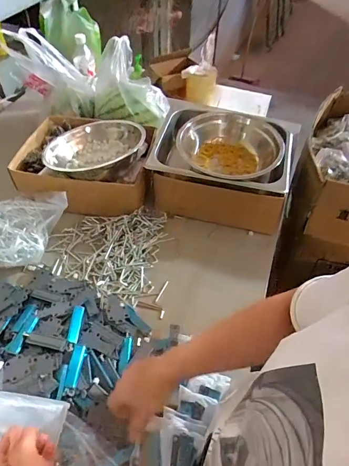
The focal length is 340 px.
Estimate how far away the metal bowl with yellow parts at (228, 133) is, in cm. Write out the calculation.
Opposite edges: (176, 136), (284, 154)
Real size ≈ 28.1 cm
Size in pixels = √((284 − 176)² + (154 − 136)²) = 109 px
Distance = focal length × real size ÷ size in pixels = 340 × 28.1 ÷ 109 = 87.7 cm
